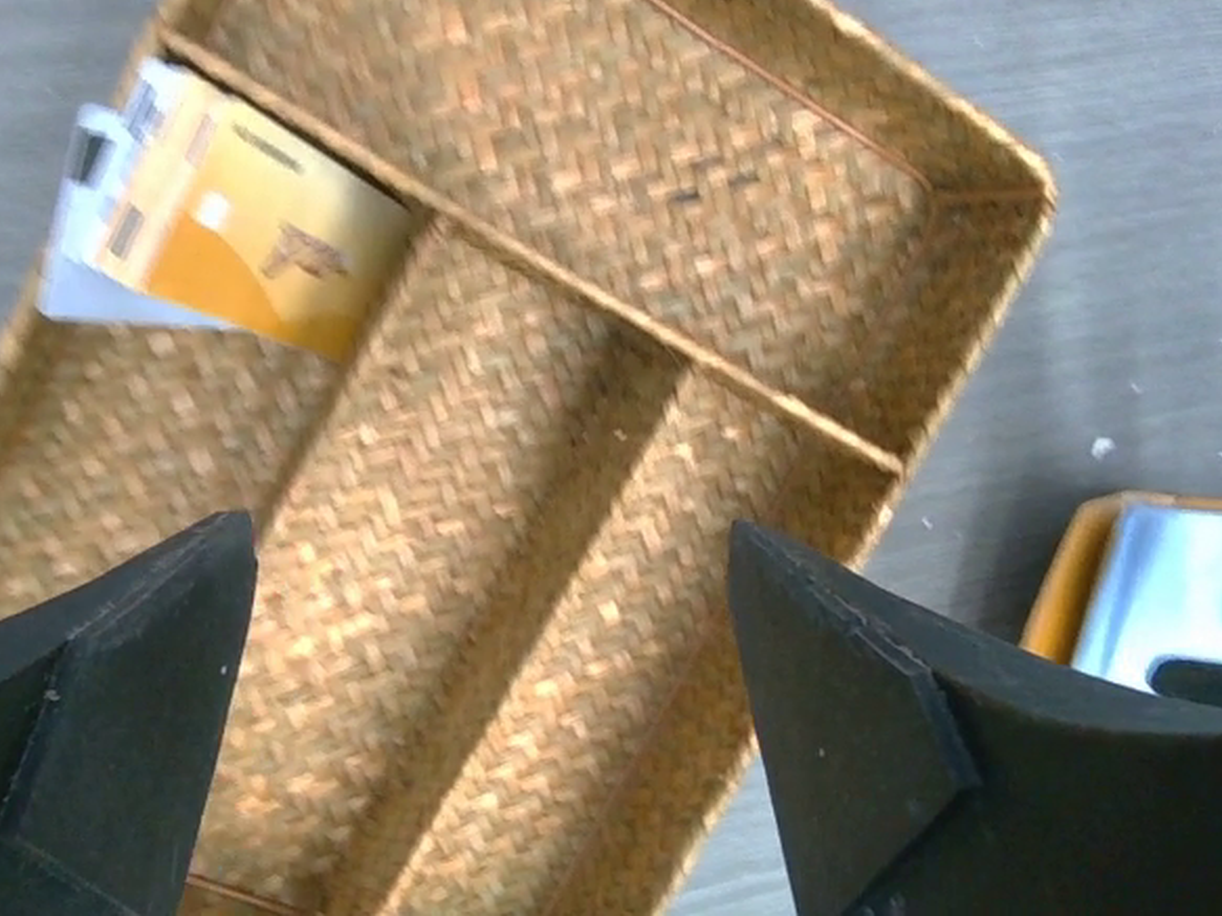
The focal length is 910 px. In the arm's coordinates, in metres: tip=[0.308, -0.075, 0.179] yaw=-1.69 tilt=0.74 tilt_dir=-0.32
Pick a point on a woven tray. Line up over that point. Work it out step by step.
Woven tray: at (734, 219)
Where the gripper would land: (403, 398)
Gap right in the image ≈ 0.118 m
Gap up in the image ≈ 0.061 m
Image right, in the arm's axes = (cos(yaw), sin(yaw)) = (cos(-1.69), sin(-1.69)) = (-0.119, -0.993)
Image up, in the arm's axes = (-sin(yaw), cos(yaw)) = (0.993, -0.119)
Move = gap right × image right + gap up × image up = 0.118 × (-0.119, -0.993) + 0.061 × (0.993, -0.119) = (0.047, -0.124) m
New position = tip + move = (0.308, -0.075) + (0.047, -0.124) = (0.355, -0.199) m
Length of the move = √(0.047² + (-0.124)²) = 0.133 m
Lined up already (within 0.02 m)? 0.133 ≥ 0.02, so no
